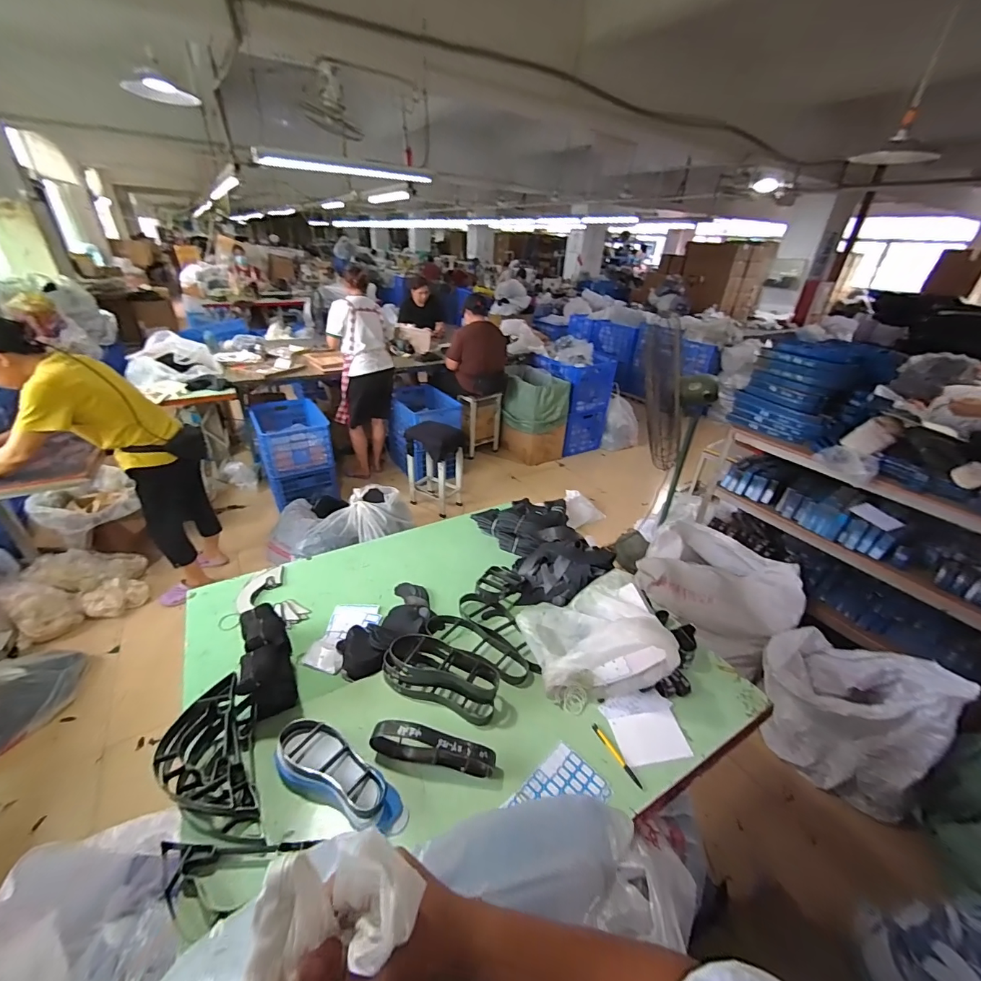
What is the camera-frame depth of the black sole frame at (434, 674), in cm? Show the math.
Opposite edges: (385, 653), (496, 698)
Actual span across the line of sight ≈ 28.0 cm
Apparent span = sqrt((496 - 385)^2 + (698 - 653)^2) = 120 px
Focal length ≈ 420 px
Distance = focal length * actual span / apparent span = 420 * 28.0 / 120 = 98.0 cm
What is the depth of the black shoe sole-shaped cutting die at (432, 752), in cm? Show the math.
Opposite edges: (370, 736), (496, 760)
Actual span across the line of sight ≈ 25.6 cm
Apparent span = sqrt((496 - 370)^2 + (760 - 736)^2) = 128 px
Distance = focal length * actual span / apparent span = 420 * 25.6 / 128 = 84.0 cm
